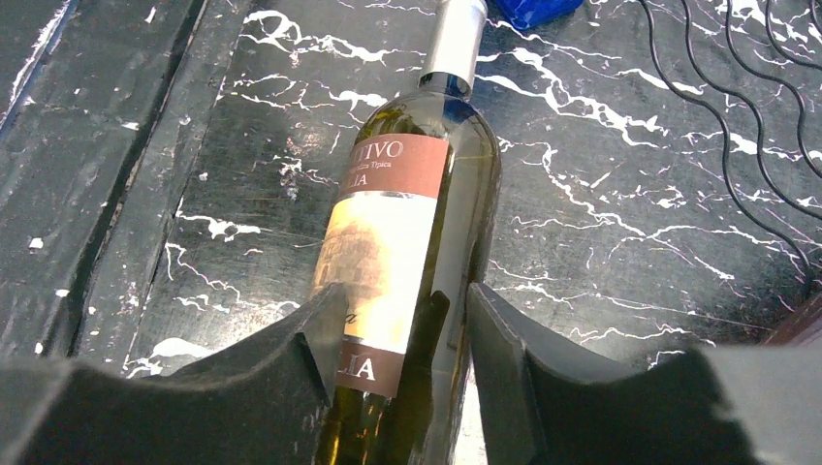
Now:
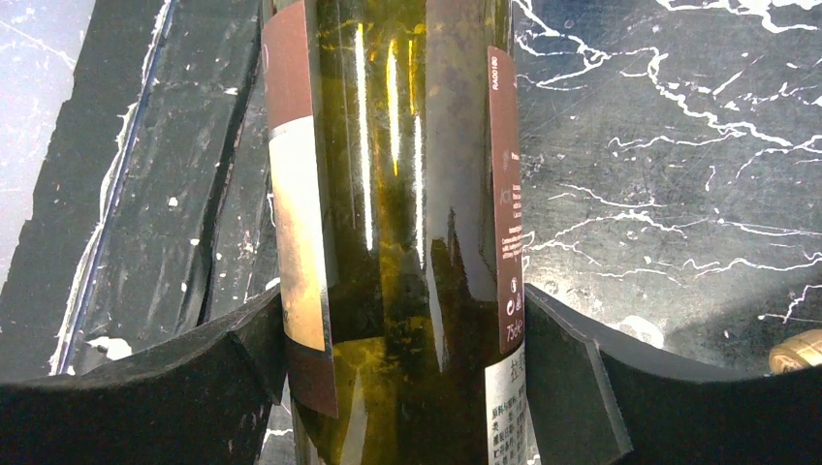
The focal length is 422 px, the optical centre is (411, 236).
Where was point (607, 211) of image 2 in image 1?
[509, 282]
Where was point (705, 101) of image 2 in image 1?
[585, 192]
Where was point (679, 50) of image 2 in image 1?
[565, 148]
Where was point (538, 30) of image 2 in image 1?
hidden
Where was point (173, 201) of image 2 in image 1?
[37, 243]
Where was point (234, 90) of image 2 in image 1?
[134, 125]
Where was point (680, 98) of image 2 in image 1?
[567, 188]
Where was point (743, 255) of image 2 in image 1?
[615, 325]
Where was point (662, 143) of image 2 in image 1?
[553, 225]
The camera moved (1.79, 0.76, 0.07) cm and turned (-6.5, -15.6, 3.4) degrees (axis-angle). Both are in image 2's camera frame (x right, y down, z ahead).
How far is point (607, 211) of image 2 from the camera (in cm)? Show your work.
In image 1: (509, 282)
Lens distortion: small
Without the rotation = (509, 282) rotated by (6.5, 15.6, -3.4) degrees = (642, 226)
Shift in x = 642 - 607 = 35 px
Pixels from centre = 642 - 411 = 231 px
Depth = (focal length * move right - pixels from centre * move ahead) / shift = (422 * 1.79 - 231 * 0.07) / 35 = (755.38 - 16.17) / 35 = 739.21 / 35 = 21.1 cm
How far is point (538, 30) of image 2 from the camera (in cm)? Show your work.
In image 1: hidden, so can't triangulate
Depth ~ 23.7 cm
